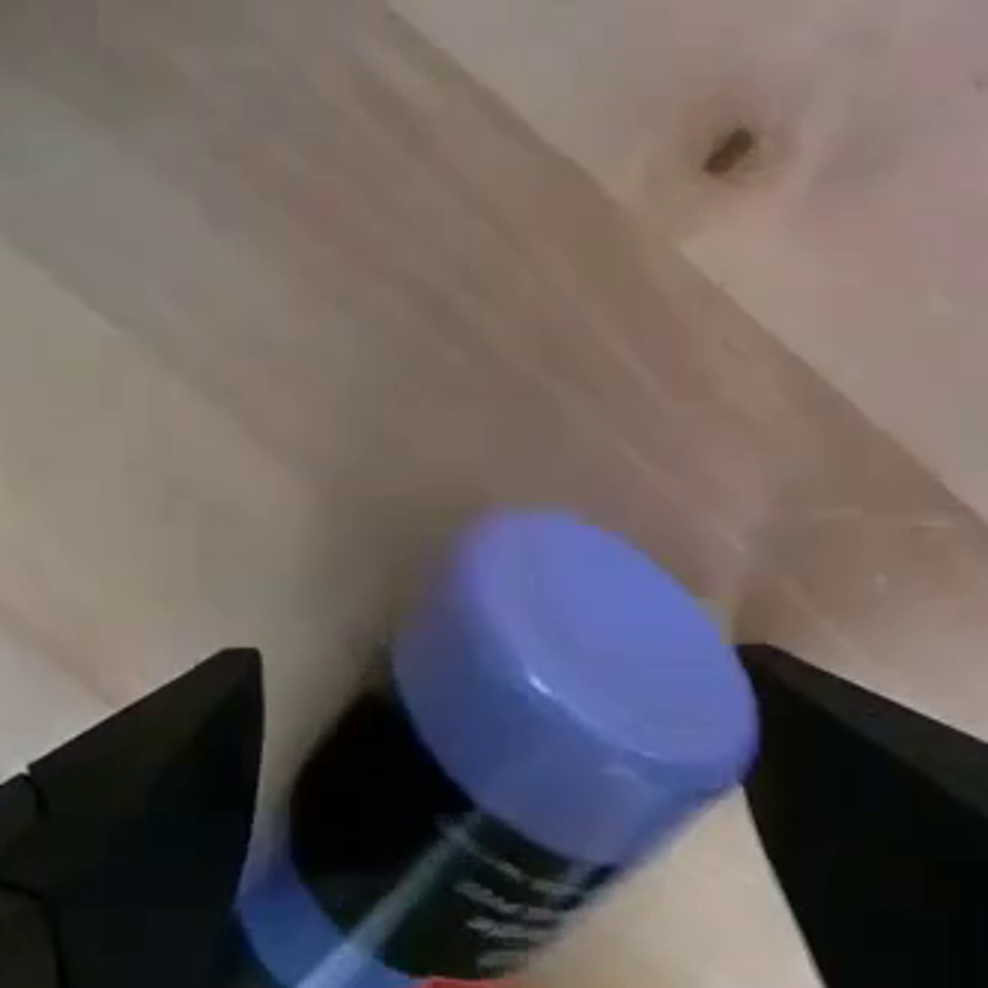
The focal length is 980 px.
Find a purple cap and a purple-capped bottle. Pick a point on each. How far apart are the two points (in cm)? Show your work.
Purple cap: at (568, 673), depth ≈ 8.2 cm
Purple-capped bottle: at (508, 774), depth ≈ 8.3 cm
Offset across the image ≈ 1.0 cm
Depth offset = 8.3 - 8.2 = 0.1 cm
Straight-line distance = √(offset across the image² + depth offset²) = √(1.0² + 0.1²) = 1.0 cm
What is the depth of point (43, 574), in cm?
12.4
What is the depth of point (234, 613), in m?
0.120
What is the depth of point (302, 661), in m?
0.121
